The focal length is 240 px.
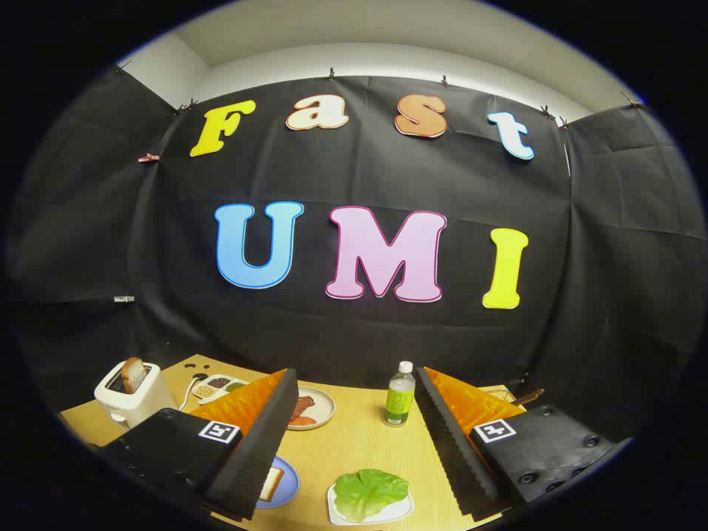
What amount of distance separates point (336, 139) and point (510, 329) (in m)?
0.984

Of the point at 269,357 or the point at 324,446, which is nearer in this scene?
the point at 324,446

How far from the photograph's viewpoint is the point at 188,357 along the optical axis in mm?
804

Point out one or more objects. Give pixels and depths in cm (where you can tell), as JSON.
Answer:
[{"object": "bottle", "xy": [400, 397], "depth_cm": 45.1}, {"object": "toaster", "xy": [132, 399]}, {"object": "blue plate", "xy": [288, 480]}, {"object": "white tray", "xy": [400, 512]}]

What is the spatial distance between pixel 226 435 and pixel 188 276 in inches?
37.50

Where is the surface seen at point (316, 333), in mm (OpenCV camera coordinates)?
(-125, 251, 758)

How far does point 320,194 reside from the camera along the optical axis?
0.753 m

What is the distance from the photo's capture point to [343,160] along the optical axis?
0.747 m

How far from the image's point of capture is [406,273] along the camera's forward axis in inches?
28.82

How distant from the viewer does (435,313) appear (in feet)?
2.397

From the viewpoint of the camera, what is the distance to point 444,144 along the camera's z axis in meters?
0.729

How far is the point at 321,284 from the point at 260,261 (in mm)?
226

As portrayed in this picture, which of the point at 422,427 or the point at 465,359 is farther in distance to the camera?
the point at 465,359

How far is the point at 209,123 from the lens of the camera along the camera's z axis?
2.598ft

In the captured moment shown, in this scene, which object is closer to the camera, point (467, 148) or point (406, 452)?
point (406, 452)

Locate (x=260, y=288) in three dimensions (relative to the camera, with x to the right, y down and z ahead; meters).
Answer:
(-0.312, 0.085, 0.767)

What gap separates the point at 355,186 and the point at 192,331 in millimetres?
896

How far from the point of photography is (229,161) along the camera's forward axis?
0.778 m
